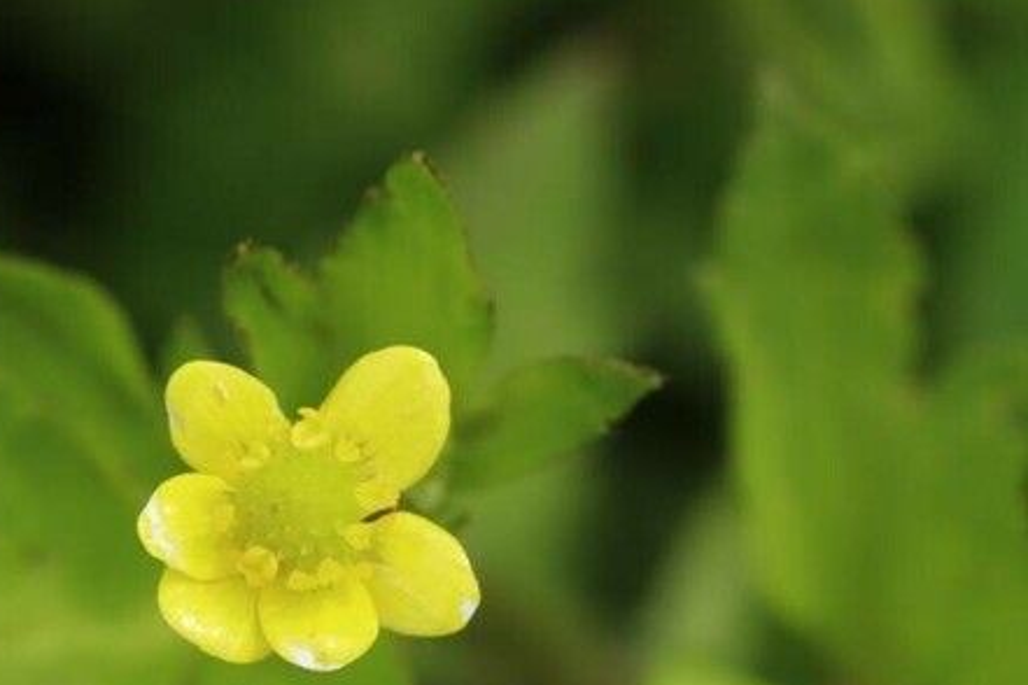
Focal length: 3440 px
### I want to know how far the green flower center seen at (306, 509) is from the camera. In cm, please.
11.3

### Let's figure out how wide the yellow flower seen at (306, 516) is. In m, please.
0.011

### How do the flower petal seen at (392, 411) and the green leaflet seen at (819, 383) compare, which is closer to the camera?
flower petal

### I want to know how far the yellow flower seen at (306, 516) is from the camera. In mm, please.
113

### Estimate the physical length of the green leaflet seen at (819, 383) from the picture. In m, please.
0.024

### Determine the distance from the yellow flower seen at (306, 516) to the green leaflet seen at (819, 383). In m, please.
0.036

